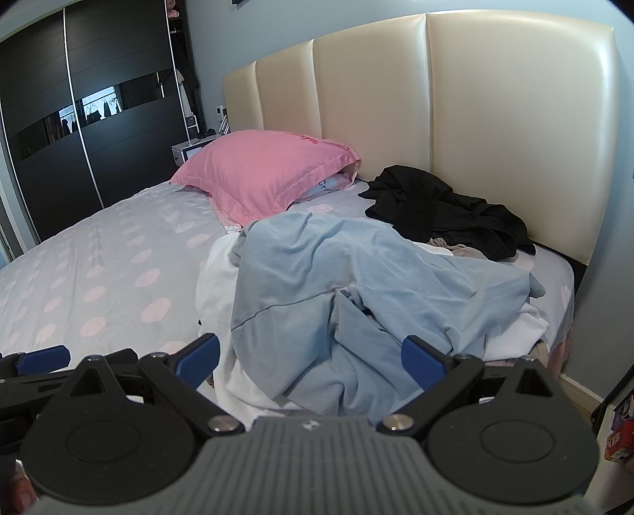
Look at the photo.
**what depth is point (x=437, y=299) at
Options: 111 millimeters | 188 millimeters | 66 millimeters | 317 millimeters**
317 millimeters

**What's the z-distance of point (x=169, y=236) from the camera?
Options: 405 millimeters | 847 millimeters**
847 millimeters

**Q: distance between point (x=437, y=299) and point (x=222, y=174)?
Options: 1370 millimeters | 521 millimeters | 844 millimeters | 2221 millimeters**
844 millimeters

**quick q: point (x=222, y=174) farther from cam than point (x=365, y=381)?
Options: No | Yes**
Yes

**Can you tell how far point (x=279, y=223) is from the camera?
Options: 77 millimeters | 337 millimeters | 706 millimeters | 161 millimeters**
337 millimeters

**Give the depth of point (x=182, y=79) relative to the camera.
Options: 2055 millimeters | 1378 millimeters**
2055 millimeters

